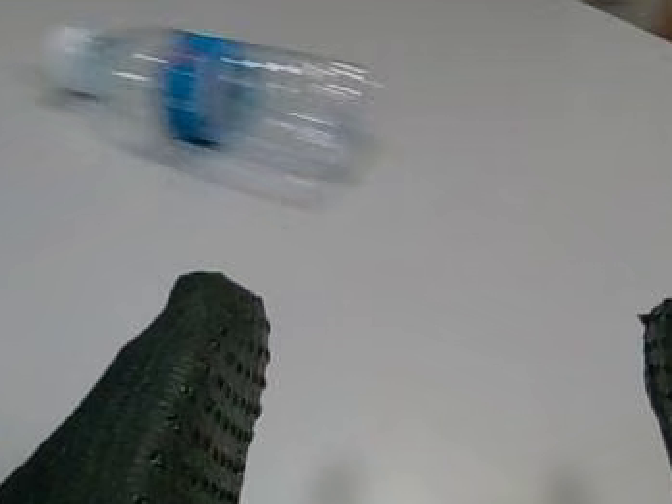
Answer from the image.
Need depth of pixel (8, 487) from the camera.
About 66 mm.
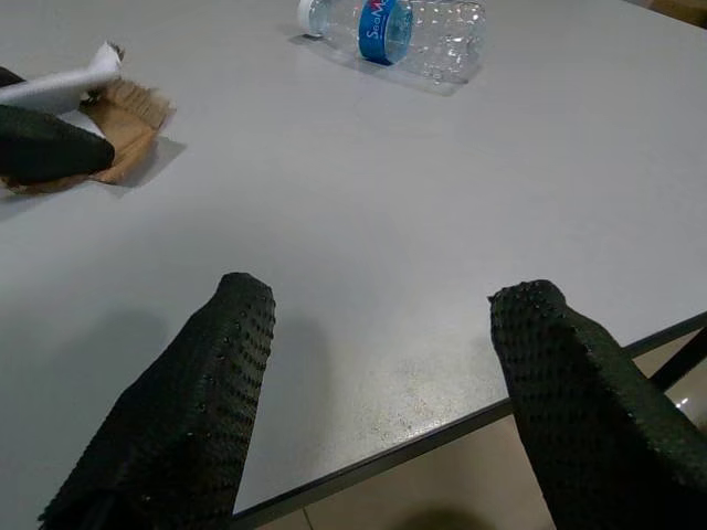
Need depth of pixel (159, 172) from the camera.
About 227 mm.
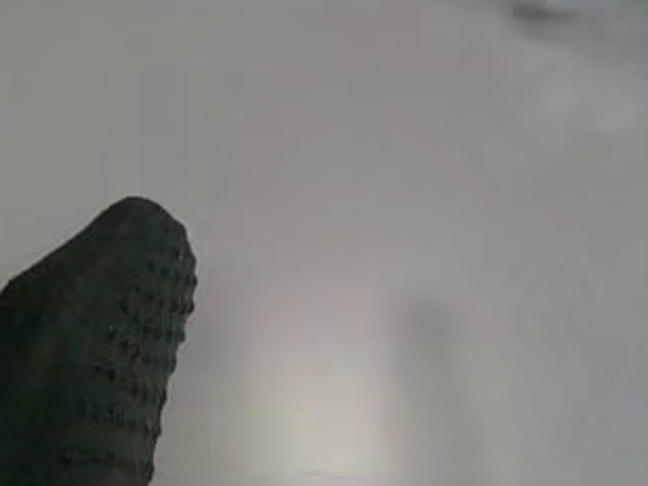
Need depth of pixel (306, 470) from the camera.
About 181 mm.
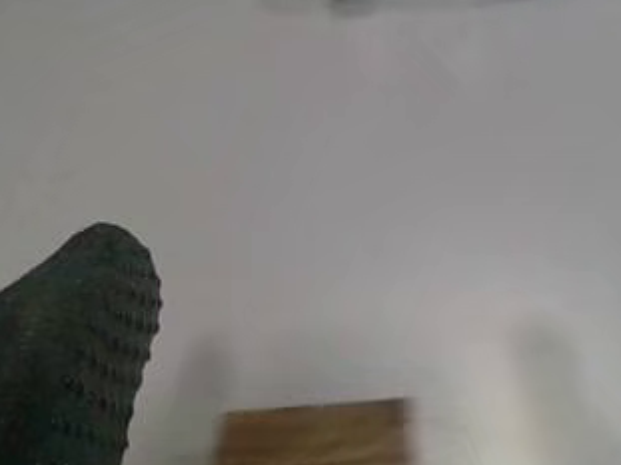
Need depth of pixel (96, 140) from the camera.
About 284 mm.
